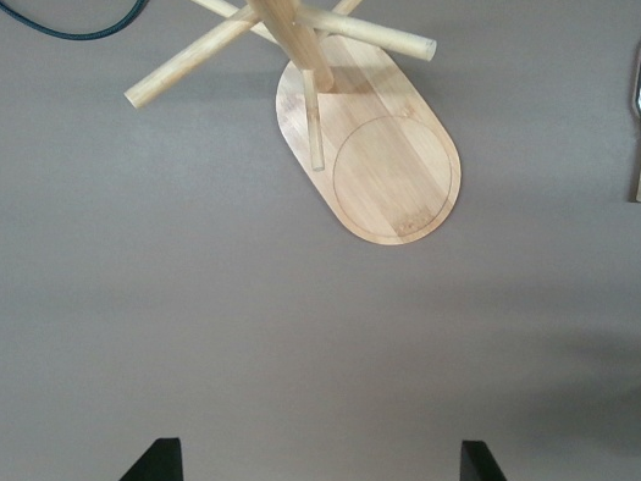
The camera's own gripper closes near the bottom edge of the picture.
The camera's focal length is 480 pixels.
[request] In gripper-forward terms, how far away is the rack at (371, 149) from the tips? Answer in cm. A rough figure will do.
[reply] about 33 cm
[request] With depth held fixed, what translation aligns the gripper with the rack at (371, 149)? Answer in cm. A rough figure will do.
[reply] right by 3 cm / up by 17 cm
